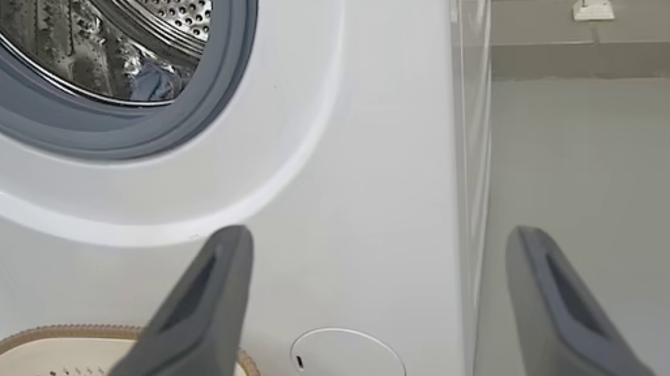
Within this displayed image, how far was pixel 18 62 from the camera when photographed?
55.6cm

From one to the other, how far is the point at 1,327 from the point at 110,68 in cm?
28.4

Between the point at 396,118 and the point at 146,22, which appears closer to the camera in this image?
the point at 396,118

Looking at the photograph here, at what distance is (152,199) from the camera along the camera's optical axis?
0.53 metres

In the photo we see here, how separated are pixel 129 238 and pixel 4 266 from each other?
0.15 m

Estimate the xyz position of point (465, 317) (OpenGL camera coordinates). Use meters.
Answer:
(0.101, -0.100, -0.507)

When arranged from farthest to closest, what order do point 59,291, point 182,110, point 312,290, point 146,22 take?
1. point 146,22
2. point 59,291
3. point 312,290
4. point 182,110

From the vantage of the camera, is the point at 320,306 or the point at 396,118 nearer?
the point at 396,118

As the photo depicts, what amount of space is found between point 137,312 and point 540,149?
0.61 metres

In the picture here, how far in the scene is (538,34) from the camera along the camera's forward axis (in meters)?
1.09

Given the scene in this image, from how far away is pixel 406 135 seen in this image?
41.3 centimetres

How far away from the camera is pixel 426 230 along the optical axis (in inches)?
17.93

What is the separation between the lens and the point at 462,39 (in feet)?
1.33

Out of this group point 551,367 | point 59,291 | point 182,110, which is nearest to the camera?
point 551,367

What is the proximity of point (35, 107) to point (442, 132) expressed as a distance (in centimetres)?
33.5

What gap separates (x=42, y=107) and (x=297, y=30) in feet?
0.82

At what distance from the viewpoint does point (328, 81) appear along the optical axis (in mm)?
415

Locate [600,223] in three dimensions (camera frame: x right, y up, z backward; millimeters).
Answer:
(324, -43, -788)

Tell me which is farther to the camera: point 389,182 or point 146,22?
point 146,22

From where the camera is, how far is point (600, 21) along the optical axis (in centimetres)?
109.1

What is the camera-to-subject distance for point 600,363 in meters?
0.08

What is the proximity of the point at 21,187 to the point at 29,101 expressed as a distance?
3.04 inches

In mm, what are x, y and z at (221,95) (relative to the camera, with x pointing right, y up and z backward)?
(-79, 65, -452)
